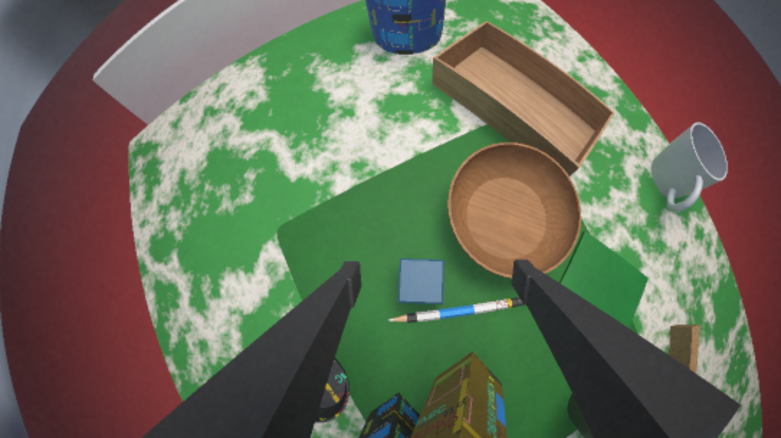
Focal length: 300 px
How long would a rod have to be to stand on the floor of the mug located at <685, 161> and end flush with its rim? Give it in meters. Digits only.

0.083

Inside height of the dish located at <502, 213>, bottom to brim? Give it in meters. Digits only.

0.037

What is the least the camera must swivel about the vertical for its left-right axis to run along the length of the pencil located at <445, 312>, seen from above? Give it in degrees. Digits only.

6

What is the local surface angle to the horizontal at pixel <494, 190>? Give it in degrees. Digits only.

0

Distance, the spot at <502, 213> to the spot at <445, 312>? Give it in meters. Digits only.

0.111

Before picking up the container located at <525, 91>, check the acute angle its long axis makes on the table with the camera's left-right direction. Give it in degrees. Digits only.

44

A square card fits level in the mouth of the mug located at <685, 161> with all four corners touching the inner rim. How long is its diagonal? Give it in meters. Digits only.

0.068

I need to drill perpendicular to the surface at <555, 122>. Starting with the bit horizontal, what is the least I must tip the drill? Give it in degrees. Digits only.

90

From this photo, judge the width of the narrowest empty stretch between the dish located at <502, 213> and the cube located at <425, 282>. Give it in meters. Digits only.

0.018

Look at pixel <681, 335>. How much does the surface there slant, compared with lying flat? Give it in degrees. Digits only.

90

